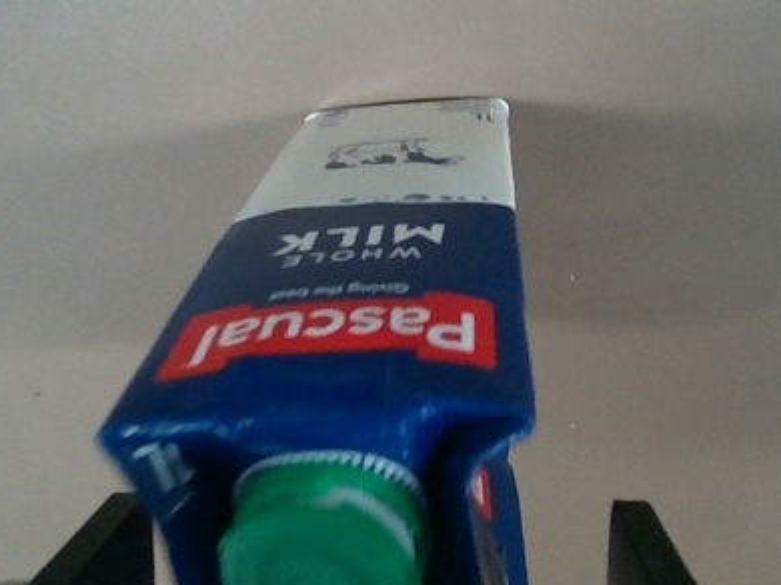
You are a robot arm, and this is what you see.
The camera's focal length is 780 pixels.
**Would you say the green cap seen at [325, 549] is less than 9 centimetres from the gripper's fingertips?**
Yep.

